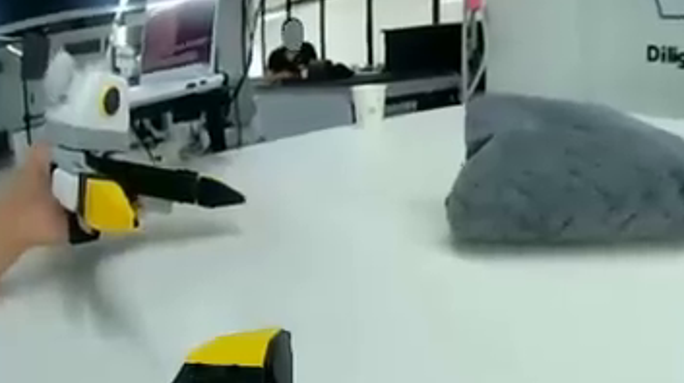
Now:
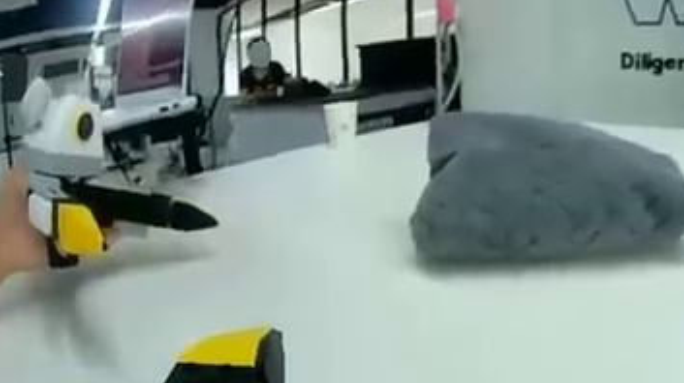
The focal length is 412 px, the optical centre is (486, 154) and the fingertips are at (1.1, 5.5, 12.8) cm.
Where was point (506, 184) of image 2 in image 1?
[541, 166]
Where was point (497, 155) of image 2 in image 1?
[533, 137]
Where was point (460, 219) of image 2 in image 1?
[496, 198]
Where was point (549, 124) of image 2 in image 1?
[582, 109]
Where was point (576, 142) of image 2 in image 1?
[610, 126]
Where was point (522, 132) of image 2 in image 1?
[556, 115]
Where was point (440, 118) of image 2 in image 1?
[473, 101]
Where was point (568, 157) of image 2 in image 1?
[604, 141]
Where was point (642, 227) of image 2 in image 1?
[676, 213]
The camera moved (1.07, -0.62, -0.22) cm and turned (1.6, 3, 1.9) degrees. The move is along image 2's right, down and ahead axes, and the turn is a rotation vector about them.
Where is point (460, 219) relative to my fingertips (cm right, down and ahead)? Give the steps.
Same point in image 1: (496, 198)
Lens distortion: small
Corrected for the turn = (496, 198) rotated by (-1.6, -3, -1.9) degrees = (476, 210)
Shift in x = 476 − 460 = 16 px
Pixels from centre = 476 − 486 = -10 px
Depth = (focal length × move right − pixels from centre × move ahead) ÷ shift = (412 × 1.07 − (-10) × (-0.22)) ÷ 16 = (440.84 − 2.2) ÷ 16 = 438.64 ÷ 16 = 27.4 cm
Right of the camera = (x − centre x) × depth ÷ focal length = (460 − 486) × 27.4 ÷ 412 = -1.7 cm
Down from the camera = (y − centre y) × depth ÷ focal length = (219 − 154) × 27.4 ÷ 412 = 4.3 cm
From the fingertips = (right, down, depth) − fingertips = (-1.7, 4.3, 27.4) − (1.1, 5.5, 12.8) = (-2.8, -1.2, 14.6) cm
Between the fingers? no
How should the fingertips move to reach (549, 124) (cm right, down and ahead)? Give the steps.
Same point in image 1: (582, 109)
Lens distortion: too large to triangulate
Estimated depth ≈ 33.6 cm
Right of the camera = (x − centre x) × depth ÷ focal length = (549 − 486) × 33.6 ÷ 412 = 5.1 cm
Down from the camera = (y − centre y) × depth ÷ focal length = (124 − 154) × 33.6 ÷ 412 = -2.4 cm
From the fingertips = (right, down, depth) − fingertips = (5.1, -2.4, 33.6) − (1.1, 5.5, 12.8) = (4.0, -7.9, 20.8) cm
Between the fingers? no
